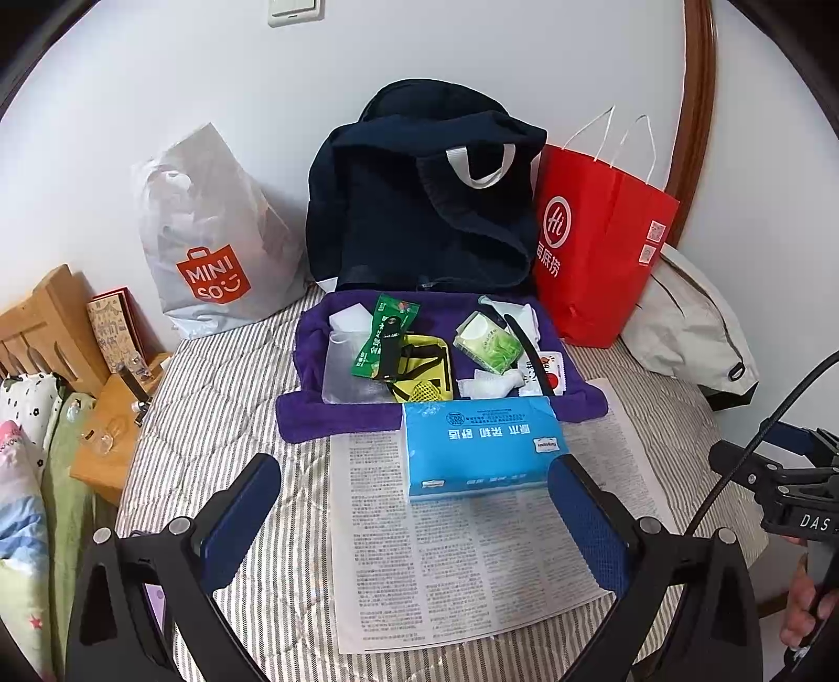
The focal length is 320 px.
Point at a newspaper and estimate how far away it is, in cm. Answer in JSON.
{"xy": [444, 572], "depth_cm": 24.3}
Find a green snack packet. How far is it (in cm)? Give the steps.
Location: (482, 339)
Edges: (462, 323), (512, 363)
Size in pixels = √((512 − 462)² + (363 − 323)²) = 64 px
True size ≈ 8.0 cm
Distance from the camera = focal length × true size ÷ size in pixels = 320 × 8.0 ÷ 64 = 40.0 cm
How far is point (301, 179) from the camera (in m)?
0.46
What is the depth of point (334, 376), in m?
0.36
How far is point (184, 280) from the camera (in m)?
0.35
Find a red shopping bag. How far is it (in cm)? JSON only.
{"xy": [604, 231], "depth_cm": 33.5}
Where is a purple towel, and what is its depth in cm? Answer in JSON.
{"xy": [304, 417], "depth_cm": 32.3}
